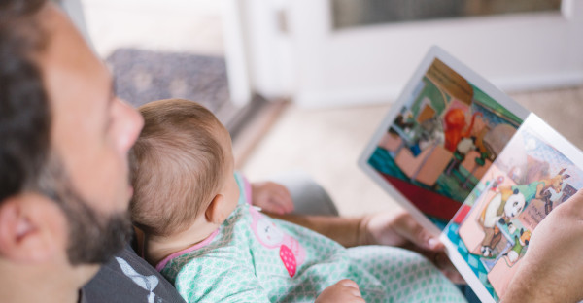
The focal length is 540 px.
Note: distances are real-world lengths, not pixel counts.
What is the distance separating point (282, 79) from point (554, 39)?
123 cm

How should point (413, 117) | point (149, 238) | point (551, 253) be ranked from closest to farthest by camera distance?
point (551, 253) → point (149, 238) → point (413, 117)

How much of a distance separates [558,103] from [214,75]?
1.62 m

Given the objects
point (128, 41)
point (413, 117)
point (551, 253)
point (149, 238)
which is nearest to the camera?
point (551, 253)

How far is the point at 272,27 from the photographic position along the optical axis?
8.00 feet

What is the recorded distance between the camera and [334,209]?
4.11 feet

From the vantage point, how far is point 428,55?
1090 mm

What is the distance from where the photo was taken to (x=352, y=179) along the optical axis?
209cm

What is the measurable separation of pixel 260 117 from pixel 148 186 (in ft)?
5.41

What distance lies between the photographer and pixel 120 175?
0.64 metres

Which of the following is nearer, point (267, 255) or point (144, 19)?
point (267, 255)

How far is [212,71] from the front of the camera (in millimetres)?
2797

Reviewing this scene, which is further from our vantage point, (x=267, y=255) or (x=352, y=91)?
(x=352, y=91)

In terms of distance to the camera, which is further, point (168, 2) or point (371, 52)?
point (168, 2)

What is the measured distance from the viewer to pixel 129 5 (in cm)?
351

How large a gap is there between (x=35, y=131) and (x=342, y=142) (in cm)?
183

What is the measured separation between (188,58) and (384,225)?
196 cm

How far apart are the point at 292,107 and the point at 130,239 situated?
67.8 inches

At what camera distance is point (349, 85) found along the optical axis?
251cm

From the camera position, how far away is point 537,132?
2.91ft

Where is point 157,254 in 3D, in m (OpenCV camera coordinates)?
(-0.24, 0.18, 0.95)

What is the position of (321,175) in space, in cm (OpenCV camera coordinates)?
(12, 9, 212)

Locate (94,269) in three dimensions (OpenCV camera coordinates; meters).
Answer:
(-0.24, 0.15, 0.67)
